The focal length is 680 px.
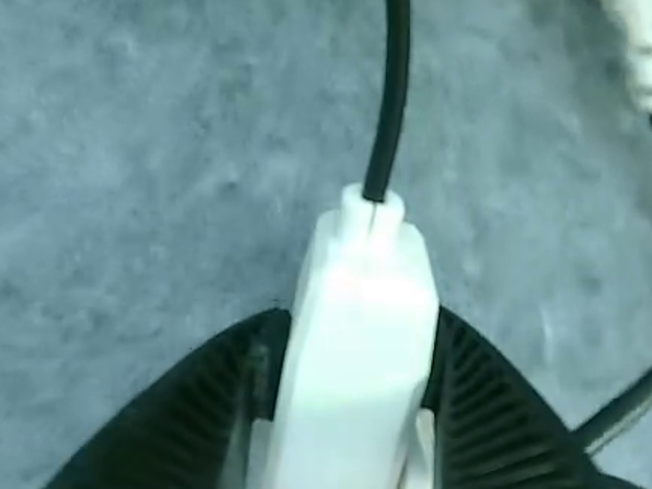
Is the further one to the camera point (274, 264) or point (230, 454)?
point (274, 264)

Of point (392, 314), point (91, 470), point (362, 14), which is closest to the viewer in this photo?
point (91, 470)

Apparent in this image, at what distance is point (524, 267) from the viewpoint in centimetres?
14.0

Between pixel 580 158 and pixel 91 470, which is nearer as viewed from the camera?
pixel 91 470

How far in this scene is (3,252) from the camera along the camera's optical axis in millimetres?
146

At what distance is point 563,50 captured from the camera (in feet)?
0.42

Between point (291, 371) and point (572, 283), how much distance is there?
64 millimetres

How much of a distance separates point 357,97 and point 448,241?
3.5cm

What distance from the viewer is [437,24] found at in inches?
5.09

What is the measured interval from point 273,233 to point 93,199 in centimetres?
3.7

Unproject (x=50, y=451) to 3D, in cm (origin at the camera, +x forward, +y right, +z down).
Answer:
(15.8, -6.1, 4.6)

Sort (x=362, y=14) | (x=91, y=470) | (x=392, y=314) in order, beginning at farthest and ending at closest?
(x=362, y=14) > (x=392, y=314) > (x=91, y=470)

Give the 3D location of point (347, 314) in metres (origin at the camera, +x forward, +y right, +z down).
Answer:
(0.110, 0.003, 0.011)

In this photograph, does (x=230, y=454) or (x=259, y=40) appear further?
(x=259, y=40)

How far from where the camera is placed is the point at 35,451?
15.8 cm

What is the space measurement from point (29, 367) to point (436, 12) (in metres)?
0.11

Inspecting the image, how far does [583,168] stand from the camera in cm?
13.4

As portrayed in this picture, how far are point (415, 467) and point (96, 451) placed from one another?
0.05 metres

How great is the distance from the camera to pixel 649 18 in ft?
0.37

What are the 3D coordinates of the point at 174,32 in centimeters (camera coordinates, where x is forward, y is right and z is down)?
(13.3, -3.0, -4.1)

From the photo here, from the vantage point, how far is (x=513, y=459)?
0.09m

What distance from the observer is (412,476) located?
11.4cm

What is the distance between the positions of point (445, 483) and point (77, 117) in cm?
9.9
